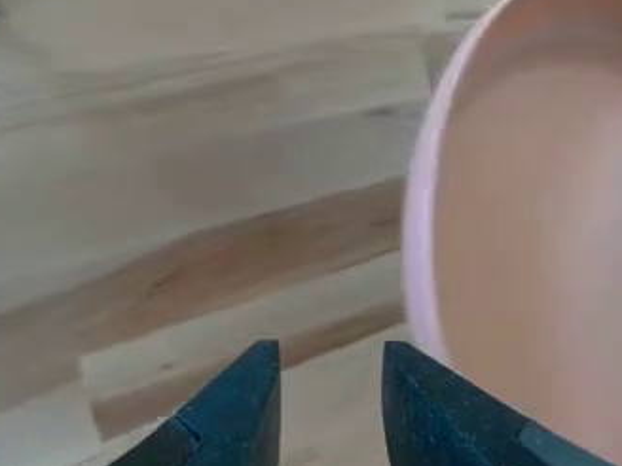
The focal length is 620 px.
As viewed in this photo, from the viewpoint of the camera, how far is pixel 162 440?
6.7cm

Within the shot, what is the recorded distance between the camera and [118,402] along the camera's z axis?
11.65 inches

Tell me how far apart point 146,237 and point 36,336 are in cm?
7.0

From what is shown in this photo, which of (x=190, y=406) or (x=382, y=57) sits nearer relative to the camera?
(x=190, y=406)

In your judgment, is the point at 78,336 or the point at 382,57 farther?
the point at 382,57

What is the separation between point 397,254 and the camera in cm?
38.2

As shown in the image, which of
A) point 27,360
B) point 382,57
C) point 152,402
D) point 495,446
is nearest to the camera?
point 495,446

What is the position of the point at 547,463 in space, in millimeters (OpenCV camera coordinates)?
(25, 24, 64)

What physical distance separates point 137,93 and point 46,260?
0.304 feet

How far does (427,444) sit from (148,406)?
0.250 meters

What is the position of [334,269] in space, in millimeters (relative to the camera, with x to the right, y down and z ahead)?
(13, 22, 360)

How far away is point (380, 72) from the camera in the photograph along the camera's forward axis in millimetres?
377

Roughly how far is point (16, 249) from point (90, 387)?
75 millimetres

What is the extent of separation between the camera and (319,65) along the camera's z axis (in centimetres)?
35.6

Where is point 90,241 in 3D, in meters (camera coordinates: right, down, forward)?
(-0.107, 0.004, 0.291)

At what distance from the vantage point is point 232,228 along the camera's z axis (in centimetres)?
32.8

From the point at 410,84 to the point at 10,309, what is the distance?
26.3 centimetres

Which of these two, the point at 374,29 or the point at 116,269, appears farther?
the point at 374,29

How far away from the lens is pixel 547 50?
8.28 inches

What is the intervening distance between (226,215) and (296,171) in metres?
0.049

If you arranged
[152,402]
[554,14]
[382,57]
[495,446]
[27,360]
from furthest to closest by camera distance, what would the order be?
[382,57], [152,402], [27,360], [554,14], [495,446]

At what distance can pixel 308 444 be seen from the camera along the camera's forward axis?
0.349 m

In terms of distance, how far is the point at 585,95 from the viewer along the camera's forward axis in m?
0.221
